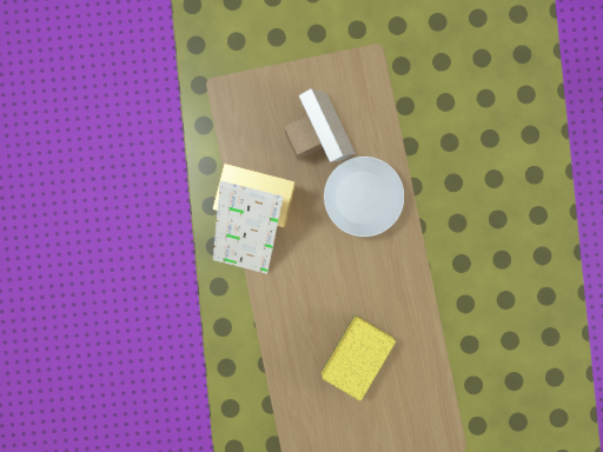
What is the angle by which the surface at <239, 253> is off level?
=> 49°
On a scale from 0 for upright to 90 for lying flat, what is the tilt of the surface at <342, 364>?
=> 90°
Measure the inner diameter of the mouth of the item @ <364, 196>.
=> 10.9 centimetres
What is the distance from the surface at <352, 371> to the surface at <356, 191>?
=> 25.4 centimetres
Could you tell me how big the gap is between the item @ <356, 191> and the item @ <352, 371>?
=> 11.4 centimetres
